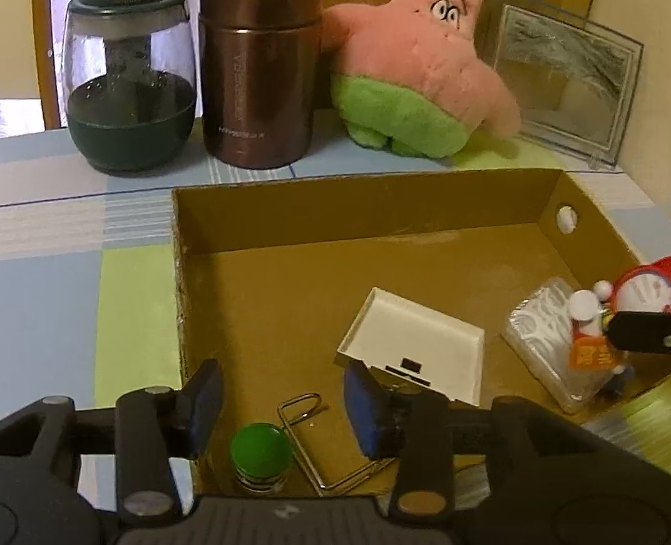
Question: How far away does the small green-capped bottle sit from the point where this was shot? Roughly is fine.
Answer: About 9 inches.

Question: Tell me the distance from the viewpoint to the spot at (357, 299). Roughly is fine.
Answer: Its depth is about 13 inches.

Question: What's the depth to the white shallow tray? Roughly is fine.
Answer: 12 inches, roughly.

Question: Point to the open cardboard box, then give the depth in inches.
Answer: (362, 209), 14 inches

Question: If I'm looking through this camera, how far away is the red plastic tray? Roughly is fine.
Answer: No red plastic tray in view, so I can't say.

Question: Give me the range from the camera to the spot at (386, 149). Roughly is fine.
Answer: That's 19 inches.

